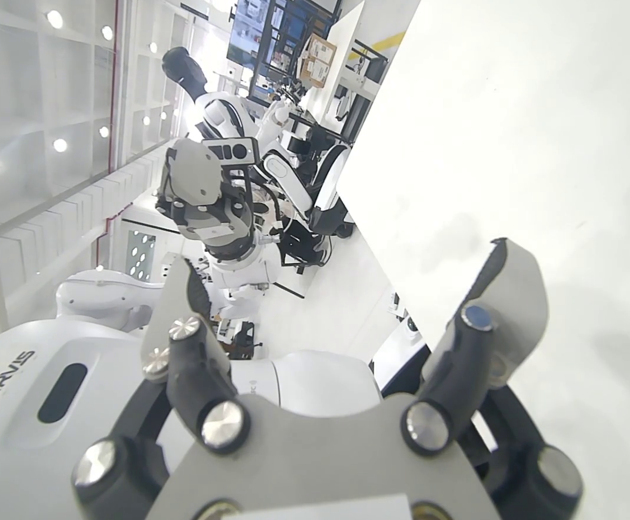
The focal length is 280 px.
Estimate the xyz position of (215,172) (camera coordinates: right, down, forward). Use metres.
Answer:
(-0.093, -0.087, 0.263)

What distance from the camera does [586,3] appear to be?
0.203 m

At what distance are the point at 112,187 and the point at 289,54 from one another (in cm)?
365.9

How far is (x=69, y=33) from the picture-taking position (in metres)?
3.838

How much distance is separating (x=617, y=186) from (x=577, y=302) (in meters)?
0.086

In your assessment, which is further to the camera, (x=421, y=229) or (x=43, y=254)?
(x=43, y=254)

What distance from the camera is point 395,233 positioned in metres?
0.414

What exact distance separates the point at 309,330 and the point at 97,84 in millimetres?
5357

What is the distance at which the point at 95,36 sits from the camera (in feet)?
13.740

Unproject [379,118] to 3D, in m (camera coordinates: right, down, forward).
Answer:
(0.147, -0.311, 0.557)

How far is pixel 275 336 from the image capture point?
12.421 feet

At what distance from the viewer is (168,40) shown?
4.819m

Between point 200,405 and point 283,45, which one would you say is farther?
point 283,45

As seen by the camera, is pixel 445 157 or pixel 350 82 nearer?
pixel 445 157

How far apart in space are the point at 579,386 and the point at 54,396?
1.625 feet

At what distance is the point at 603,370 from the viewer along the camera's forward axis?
160mm

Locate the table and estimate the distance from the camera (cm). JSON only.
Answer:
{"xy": [542, 94], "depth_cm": 22.9}

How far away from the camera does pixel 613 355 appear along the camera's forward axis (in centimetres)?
15.7
